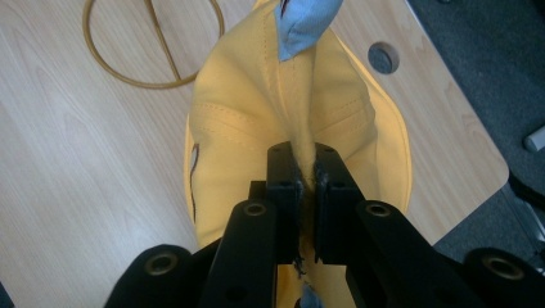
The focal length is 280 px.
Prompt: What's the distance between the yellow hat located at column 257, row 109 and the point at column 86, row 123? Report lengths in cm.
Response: 27.0

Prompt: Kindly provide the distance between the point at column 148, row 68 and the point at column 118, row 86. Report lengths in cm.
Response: 3.9

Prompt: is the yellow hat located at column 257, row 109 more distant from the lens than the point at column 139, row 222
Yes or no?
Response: no

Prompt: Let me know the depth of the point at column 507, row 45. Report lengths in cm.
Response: 125.3

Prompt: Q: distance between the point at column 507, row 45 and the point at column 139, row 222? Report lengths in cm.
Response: 163.5

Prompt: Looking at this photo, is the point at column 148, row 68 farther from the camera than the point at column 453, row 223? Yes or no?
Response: no

